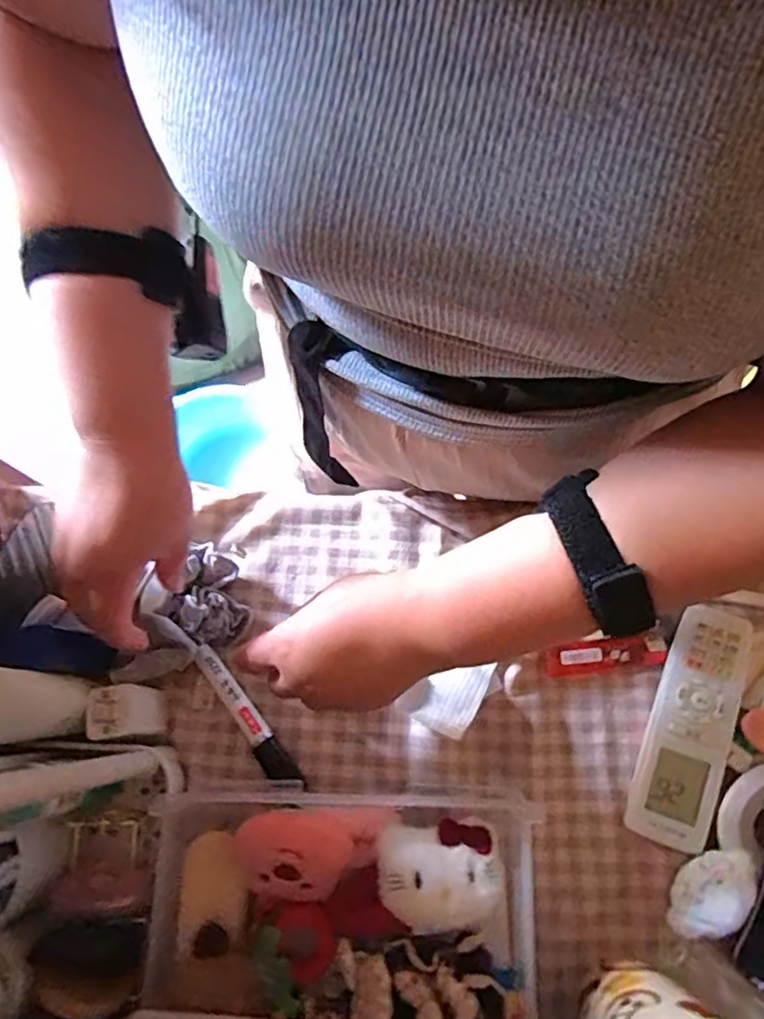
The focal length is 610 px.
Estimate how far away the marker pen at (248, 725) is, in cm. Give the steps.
Opposite edges: (197, 644), (296, 785)
True size across the view ≈ 12.4 cm
Size in the image = sqrt((296 - 197)^2 + (785 - 644)^2) = 172 px
Distance from the camera = focal length * true size / size in the image = 610 * 12.4 / 172 = 44.0 cm
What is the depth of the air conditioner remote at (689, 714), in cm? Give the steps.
Opposite edges: (722, 606), (661, 846)
True size across the view ≈ 16.9 cm
Size in the image = sqrt((722 - 661)^2 + (846 - 606)^2) = 248 px
Distance from the camera = focal length * true size / size in the image = 610 * 16.9 / 248 = 41.6 cm
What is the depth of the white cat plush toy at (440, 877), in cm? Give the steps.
Opposite edges: (377, 874), (503, 874)
True size across the view ≈ 7.6 cm
Size in the image = 503 - 377 = 126 px
Distance from the camera = focal length * true size / size in the image = 610 * 7.6 / 126 = 36.8 cm
